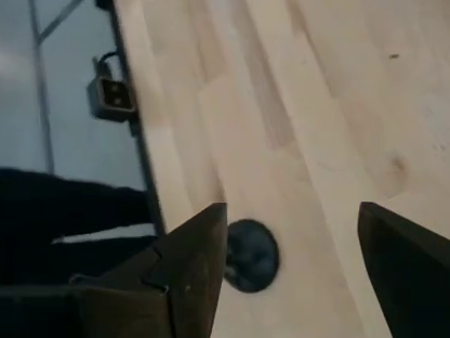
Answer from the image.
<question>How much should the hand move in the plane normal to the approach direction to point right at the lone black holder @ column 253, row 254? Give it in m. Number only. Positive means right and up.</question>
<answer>(-0.01, -0.14)</answer>
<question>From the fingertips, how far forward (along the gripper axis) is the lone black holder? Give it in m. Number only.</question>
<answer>0.17</answer>
